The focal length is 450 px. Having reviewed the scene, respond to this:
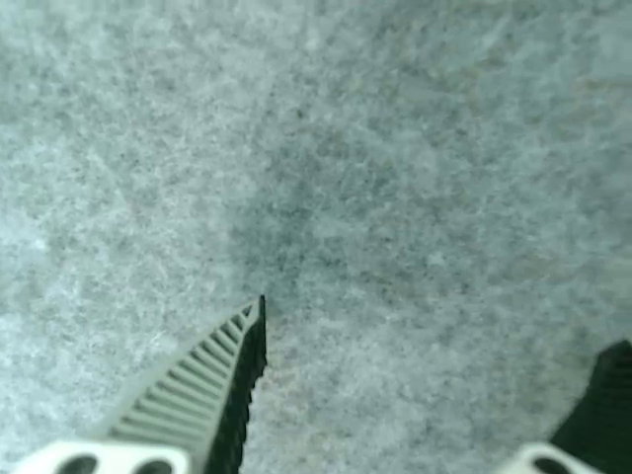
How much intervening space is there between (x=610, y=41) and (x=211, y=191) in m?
0.102

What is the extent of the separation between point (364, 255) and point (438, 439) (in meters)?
0.069

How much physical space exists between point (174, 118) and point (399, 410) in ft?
0.354

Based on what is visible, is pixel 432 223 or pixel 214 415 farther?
pixel 432 223

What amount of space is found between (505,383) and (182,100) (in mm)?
122

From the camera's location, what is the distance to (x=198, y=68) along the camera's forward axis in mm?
109

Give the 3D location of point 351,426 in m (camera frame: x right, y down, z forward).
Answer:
(0.014, 0.061, 0.143)

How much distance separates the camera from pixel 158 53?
0.354 feet

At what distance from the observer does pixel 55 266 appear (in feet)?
0.413

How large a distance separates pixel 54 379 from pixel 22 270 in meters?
0.036

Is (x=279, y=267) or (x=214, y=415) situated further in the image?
(x=279, y=267)

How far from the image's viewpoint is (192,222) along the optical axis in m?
0.121

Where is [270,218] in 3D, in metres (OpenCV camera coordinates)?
(-0.010, -0.004, 0.121)

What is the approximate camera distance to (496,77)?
108mm

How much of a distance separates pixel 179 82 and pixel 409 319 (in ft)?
0.289

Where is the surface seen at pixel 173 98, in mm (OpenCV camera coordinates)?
(-33, -33, 111)

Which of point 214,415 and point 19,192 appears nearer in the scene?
point 214,415

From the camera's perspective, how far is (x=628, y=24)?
10.2 centimetres

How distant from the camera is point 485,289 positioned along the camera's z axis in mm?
125

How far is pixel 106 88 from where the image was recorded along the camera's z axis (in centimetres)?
11.1

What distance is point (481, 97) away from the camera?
0.359 feet
